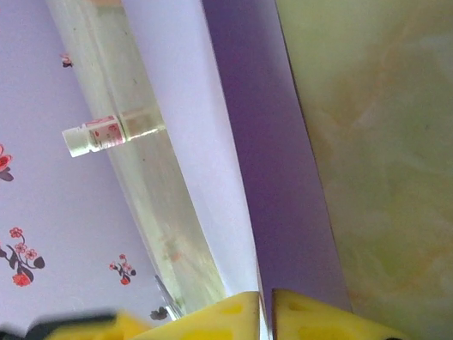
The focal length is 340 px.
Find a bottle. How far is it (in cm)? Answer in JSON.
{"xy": [100, 134], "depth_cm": 31.5}
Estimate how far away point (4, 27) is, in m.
0.619
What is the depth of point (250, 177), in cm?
9.3
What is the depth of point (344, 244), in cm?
7.9
